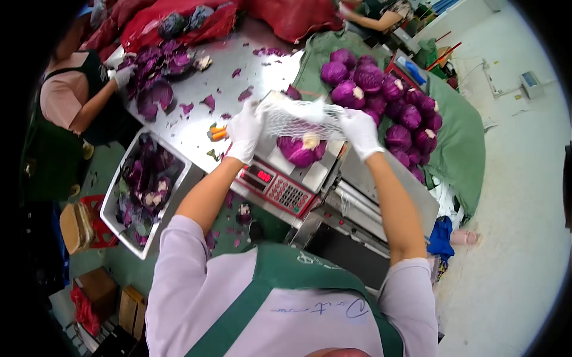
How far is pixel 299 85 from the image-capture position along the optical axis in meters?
0.649

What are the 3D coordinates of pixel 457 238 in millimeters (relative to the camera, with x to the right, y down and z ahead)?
(788, 257, 633)

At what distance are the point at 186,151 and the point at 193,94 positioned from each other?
0.231 meters

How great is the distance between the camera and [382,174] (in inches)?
12.72

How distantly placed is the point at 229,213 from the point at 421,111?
1.306 m

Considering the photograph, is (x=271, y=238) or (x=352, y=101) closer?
(x=352, y=101)

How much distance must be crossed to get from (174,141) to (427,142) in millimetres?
953

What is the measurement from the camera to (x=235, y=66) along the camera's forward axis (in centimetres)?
58.9

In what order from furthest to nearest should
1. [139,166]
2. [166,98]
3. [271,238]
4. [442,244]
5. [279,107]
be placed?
[271,238] → [442,244] → [139,166] → [166,98] → [279,107]

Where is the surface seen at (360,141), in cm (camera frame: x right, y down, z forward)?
(12.1, -9.0, 34.3)

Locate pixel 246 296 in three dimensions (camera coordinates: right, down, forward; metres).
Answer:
(-0.071, 0.146, 0.207)

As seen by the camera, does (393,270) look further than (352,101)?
No

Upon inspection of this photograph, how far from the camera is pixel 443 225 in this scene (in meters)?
0.675

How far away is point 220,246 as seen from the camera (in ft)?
4.125

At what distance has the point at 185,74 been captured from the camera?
1.713ft

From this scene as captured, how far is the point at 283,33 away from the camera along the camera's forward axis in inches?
23.24

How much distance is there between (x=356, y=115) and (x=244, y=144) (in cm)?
24.6

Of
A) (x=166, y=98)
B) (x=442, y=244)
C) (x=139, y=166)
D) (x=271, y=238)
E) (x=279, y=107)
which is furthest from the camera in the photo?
(x=271, y=238)

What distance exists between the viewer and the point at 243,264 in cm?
26.2

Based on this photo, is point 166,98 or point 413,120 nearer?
point 166,98

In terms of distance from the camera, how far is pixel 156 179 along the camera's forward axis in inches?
25.54

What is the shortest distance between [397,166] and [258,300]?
0.532m

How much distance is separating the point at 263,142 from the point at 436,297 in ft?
3.300
